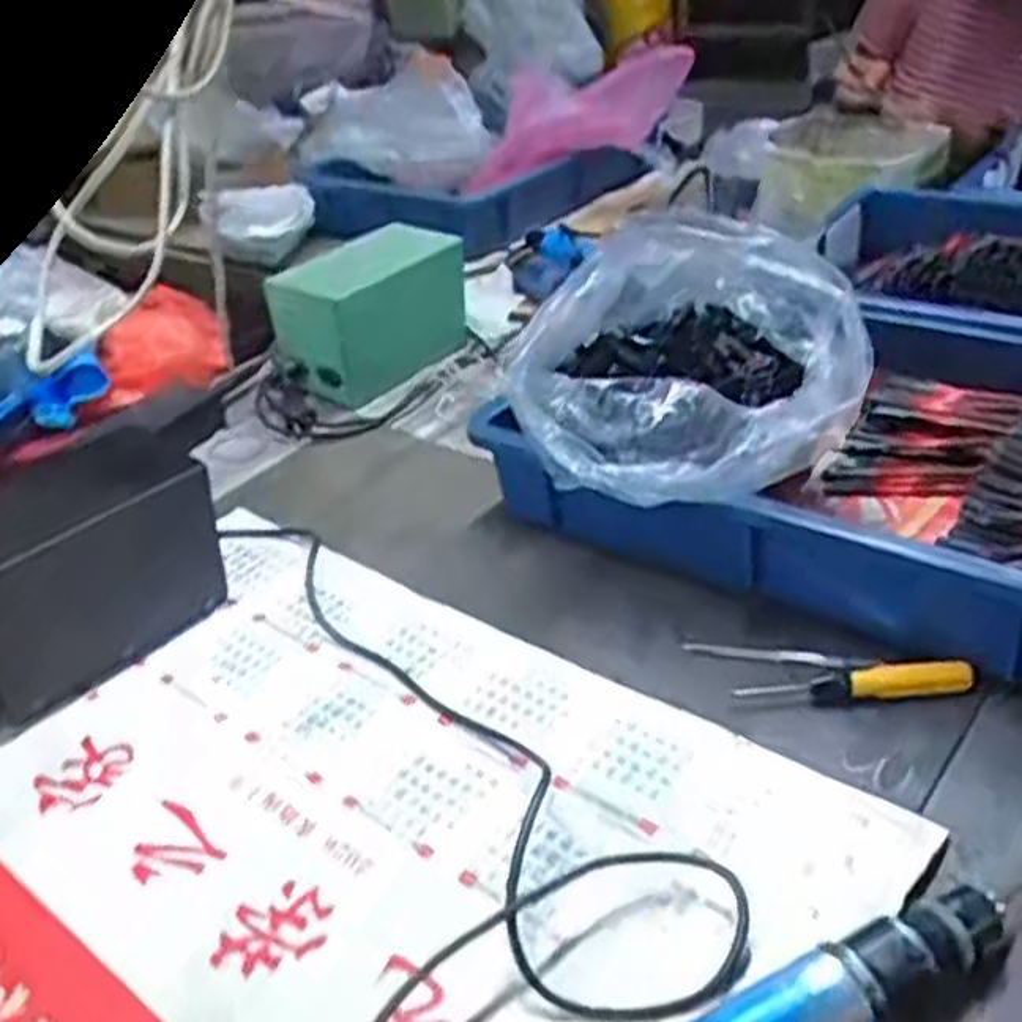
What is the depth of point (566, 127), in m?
1.292
